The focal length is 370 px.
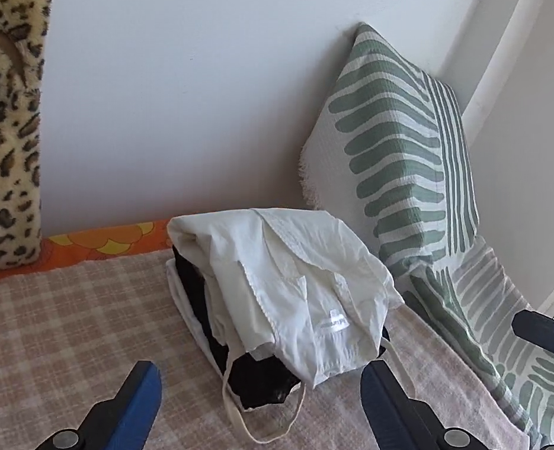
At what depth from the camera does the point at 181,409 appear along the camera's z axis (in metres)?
0.284

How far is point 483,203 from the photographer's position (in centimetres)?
121.7

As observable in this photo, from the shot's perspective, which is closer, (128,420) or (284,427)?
(128,420)

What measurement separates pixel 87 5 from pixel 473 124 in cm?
118.6

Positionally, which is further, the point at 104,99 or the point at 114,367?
the point at 104,99

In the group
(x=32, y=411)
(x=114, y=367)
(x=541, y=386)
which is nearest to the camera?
(x=32, y=411)

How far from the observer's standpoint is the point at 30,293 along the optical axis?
313 mm

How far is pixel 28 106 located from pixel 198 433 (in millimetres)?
359

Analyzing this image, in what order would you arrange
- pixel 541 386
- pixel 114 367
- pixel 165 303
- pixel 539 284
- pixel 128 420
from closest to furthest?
pixel 128 420 < pixel 114 367 < pixel 165 303 < pixel 541 386 < pixel 539 284

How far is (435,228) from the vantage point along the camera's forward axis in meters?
0.725

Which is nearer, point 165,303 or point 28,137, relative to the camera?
point 28,137

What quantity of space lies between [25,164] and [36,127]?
41 millimetres

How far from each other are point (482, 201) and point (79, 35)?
1.360 metres

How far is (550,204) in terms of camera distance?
1.055 m

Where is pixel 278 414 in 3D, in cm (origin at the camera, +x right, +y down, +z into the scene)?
(0.2, 18.8, 31.8)

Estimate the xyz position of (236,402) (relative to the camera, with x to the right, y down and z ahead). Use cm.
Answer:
(-3.9, 17.1, 31.1)

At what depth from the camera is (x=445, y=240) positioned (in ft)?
2.557

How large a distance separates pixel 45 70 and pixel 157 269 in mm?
291

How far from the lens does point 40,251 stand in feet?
1.216

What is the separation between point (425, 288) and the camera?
645 millimetres

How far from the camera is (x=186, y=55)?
0.462m

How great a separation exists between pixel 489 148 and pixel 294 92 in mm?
940

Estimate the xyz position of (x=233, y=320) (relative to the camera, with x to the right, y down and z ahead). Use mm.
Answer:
(-43, 93, 338)
